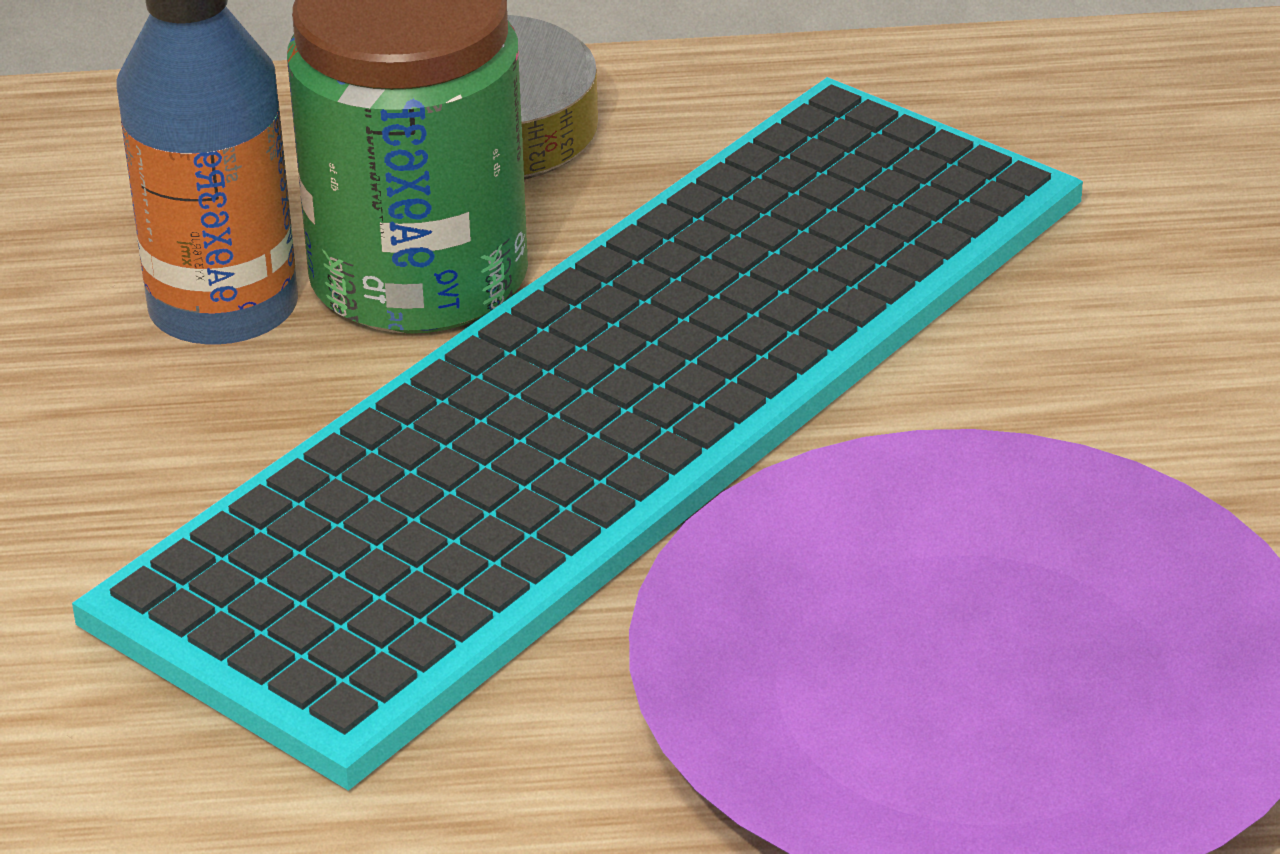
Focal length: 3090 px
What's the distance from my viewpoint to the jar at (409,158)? Approximately 114.7 centimeters
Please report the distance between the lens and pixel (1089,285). Approximately 122.3 centimeters
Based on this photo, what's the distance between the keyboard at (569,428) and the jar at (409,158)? Approximately 11.8 centimeters
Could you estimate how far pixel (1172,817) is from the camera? Approximately 97.3 centimeters
